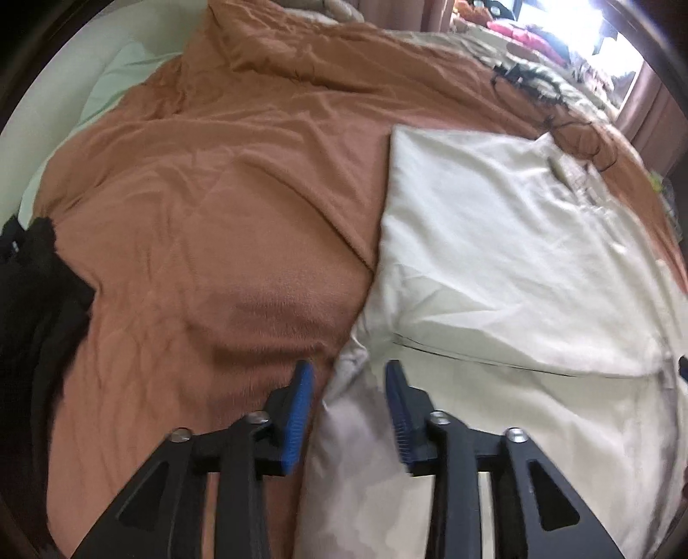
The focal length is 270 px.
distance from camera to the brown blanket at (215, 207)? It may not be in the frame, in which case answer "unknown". around 22.2 centimetres
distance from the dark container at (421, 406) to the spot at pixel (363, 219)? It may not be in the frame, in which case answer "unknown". unknown
